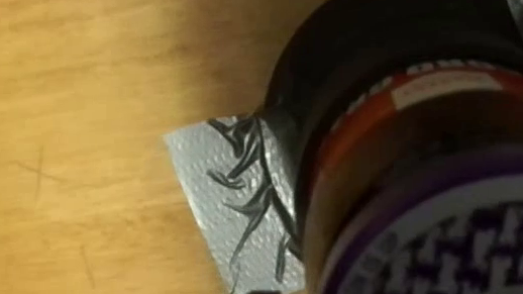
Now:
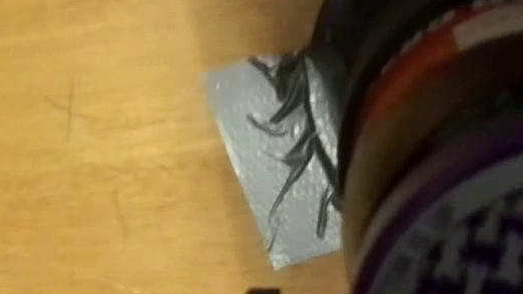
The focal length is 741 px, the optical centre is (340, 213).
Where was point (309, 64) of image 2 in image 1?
[263, 124]
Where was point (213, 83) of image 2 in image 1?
[174, 143]
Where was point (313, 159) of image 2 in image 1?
[270, 209]
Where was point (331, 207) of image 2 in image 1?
[288, 253]
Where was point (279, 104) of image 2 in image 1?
[236, 160]
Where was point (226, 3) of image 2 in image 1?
[185, 71]
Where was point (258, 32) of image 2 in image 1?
[216, 97]
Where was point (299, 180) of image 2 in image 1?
[257, 229]
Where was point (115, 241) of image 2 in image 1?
out of view
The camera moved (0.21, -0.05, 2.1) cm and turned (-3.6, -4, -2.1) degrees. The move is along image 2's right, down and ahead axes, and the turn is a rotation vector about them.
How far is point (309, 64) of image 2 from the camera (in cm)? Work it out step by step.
Match in image 1: (263, 124)
Lens distortion: small
Corrected for the turn = (263, 124) rotated by (3.6, 4, 2.1) degrees = (319, 75)
Disparity in y = 75 - 64 = 11 px
Pixels from centre = 75 - 213 = -138 px
Depth = (focal length * move down - pixels from centre * move ahead) / disparity = (741 * (-0.05) - (-138) * 2.1) / 11 = (-37.05 - (-289.8)) / 11 = 252.75 / 11 = 23.0 cm
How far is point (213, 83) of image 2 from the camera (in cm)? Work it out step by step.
Match in image 1: (174, 143)
Lens distortion: small
Corrected for the turn = (174, 143) rotated by (3.6, 4, 2.1) degrees = (230, 92)
Disparity in x = 230 - 213 = 17 px
Pixels from centre = 230 - 340 = -110 px
Depth = (focal length * move right - pixels from centre * move ahead) / disparity = (741 * 0.21 - (-110) * 2.1) / 17 = (155.61 - (-231)) / 17 = 386.61 / 17 = 22.7 cm
